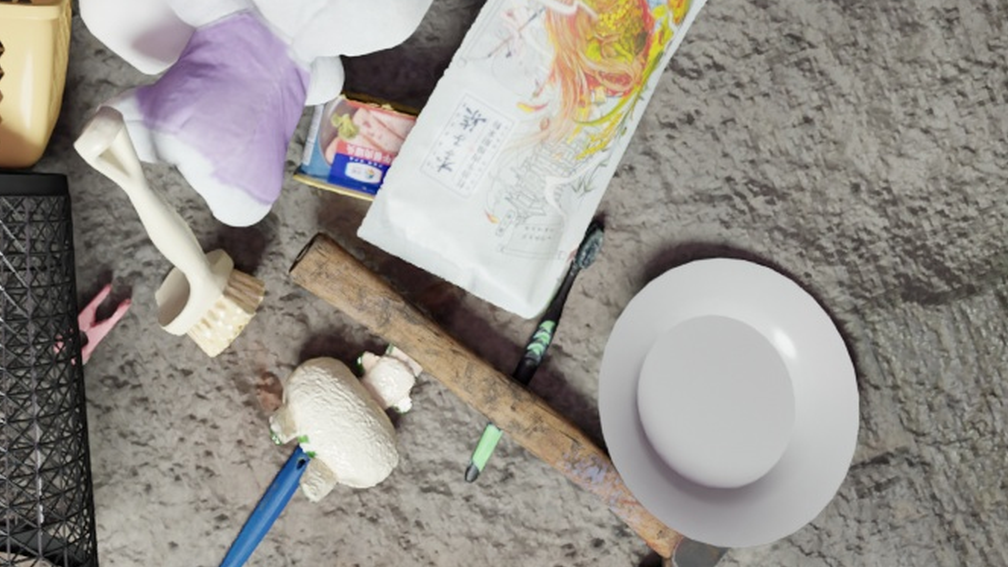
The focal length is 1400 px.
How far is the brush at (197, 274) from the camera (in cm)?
76.1
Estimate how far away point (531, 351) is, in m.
0.871
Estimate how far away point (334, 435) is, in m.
0.840
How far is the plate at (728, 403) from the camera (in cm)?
85.9
